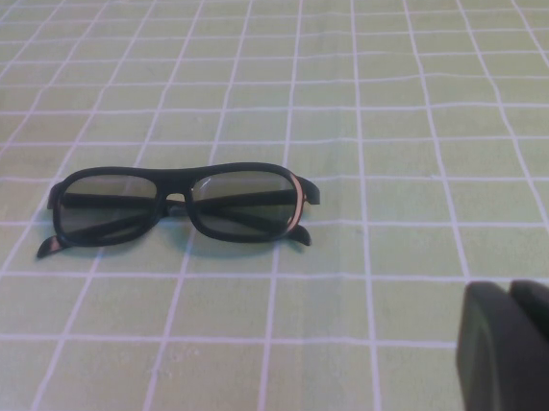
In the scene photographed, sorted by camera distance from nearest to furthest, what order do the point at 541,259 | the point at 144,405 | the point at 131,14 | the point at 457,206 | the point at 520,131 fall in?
1. the point at 144,405
2. the point at 541,259
3. the point at 457,206
4. the point at 520,131
5. the point at 131,14

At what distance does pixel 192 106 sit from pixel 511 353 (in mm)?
401

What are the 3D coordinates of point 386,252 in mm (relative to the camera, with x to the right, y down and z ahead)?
(62, 26, 321)

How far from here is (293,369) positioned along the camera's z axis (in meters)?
0.266

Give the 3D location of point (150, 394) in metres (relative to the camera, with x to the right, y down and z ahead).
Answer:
(-0.056, 0.085, 0.262)

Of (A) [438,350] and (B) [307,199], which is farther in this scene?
(B) [307,199]

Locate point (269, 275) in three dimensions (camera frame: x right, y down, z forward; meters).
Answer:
(-0.003, 0.038, 0.313)

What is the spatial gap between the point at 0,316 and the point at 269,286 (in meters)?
0.139

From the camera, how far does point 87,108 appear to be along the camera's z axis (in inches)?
18.10

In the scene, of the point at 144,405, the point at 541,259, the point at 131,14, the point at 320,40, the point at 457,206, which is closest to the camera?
the point at 144,405

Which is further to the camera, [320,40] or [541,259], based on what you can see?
[320,40]

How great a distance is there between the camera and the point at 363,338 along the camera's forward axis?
27.7 cm

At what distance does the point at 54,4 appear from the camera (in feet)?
2.055

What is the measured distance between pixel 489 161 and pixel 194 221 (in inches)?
7.64

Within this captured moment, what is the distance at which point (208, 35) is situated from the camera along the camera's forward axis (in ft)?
1.823

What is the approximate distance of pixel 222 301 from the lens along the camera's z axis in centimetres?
30.1

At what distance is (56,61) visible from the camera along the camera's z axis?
52.4cm

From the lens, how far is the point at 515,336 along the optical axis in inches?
3.40

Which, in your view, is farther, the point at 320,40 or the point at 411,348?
the point at 320,40

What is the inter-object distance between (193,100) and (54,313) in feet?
0.717

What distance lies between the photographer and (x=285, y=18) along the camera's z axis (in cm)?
57.8

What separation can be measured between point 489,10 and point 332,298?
0.396 meters

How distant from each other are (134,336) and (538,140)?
11.38 inches
